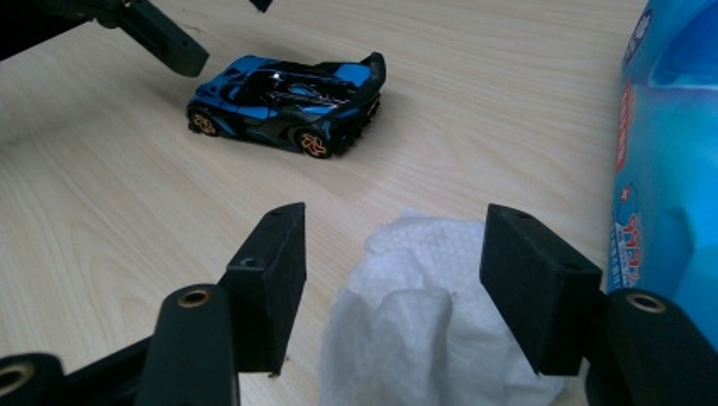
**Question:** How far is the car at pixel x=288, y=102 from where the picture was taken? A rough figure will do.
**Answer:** 9 in

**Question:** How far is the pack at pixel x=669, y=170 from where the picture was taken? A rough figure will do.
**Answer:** 4 in

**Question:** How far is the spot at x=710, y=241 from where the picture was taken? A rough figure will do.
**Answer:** 4 in

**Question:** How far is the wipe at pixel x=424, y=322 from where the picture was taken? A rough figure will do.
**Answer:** 4 in

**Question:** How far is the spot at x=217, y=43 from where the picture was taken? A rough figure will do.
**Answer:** 14 in

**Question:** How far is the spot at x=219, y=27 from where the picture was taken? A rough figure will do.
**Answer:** 15 in

